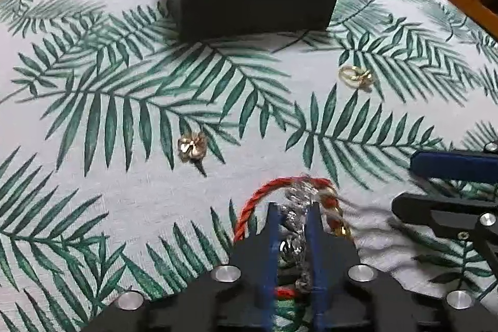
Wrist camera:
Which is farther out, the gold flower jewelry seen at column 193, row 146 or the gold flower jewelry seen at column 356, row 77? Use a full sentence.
Ranking the gold flower jewelry seen at column 193, row 146 and the gold flower jewelry seen at column 356, row 77 by depth, the farther comes out as the gold flower jewelry seen at column 356, row 77.
